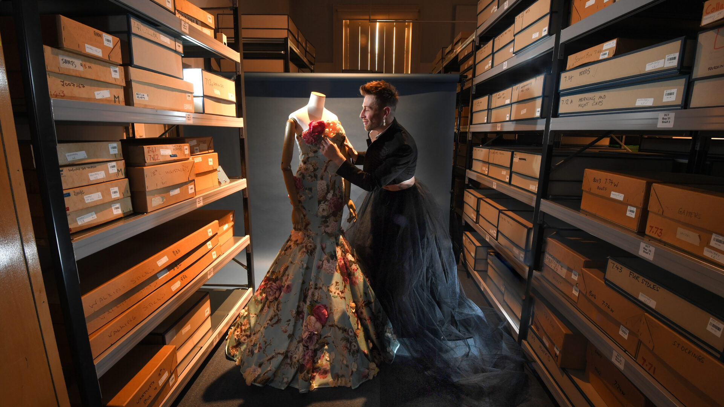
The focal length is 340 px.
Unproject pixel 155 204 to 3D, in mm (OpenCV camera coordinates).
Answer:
(-945, 3, 1563)

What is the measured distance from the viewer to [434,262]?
89.5 inches

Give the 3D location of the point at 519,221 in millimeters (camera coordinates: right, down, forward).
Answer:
(1085, 126, 2354)

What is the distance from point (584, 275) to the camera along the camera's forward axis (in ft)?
5.45

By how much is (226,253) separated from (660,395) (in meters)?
2.28

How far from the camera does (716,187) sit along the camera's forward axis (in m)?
1.24

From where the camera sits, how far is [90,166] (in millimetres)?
1260

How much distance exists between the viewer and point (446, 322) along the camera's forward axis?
2.23m

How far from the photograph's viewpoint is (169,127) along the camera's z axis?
274 centimetres

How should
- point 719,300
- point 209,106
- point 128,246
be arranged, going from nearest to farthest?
point 719,300 < point 128,246 < point 209,106

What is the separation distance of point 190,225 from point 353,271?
1.04m

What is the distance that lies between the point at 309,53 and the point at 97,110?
4284mm

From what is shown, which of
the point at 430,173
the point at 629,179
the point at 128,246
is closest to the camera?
the point at 629,179

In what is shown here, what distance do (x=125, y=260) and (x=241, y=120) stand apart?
4.01 feet

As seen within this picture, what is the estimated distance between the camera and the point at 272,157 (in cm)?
361

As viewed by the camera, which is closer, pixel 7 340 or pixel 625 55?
pixel 7 340

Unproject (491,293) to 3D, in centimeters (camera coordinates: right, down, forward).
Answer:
(107, 74, 282)

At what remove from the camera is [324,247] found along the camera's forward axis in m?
2.03

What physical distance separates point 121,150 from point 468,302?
2253 mm

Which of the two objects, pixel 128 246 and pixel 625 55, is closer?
pixel 625 55

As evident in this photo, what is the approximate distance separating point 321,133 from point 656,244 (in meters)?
1.55

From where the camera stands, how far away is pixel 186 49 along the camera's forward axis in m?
2.22
